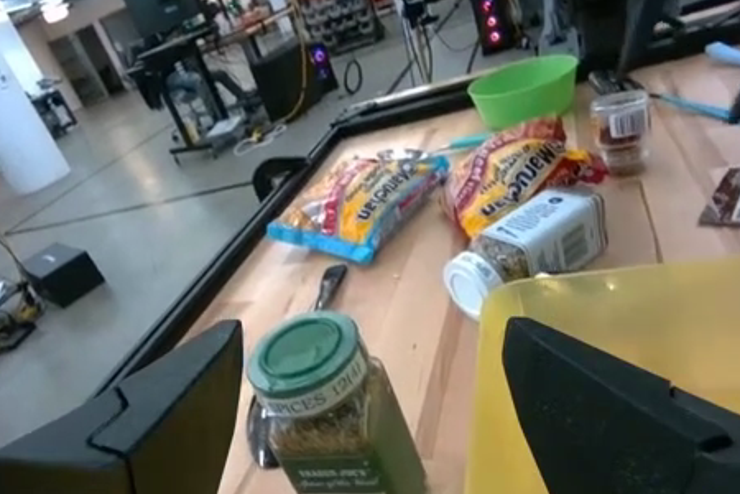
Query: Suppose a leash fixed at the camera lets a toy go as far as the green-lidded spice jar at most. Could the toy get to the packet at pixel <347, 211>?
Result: no
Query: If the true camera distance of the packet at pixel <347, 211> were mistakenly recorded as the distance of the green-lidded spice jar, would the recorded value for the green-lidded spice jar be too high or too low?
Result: too high
